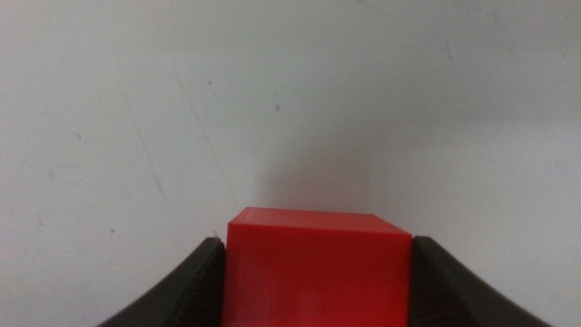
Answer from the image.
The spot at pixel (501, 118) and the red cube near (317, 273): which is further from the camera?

the spot at pixel (501, 118)

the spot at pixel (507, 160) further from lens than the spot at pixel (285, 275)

yes

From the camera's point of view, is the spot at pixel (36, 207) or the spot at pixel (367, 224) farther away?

the spot at pixel (36, 207)

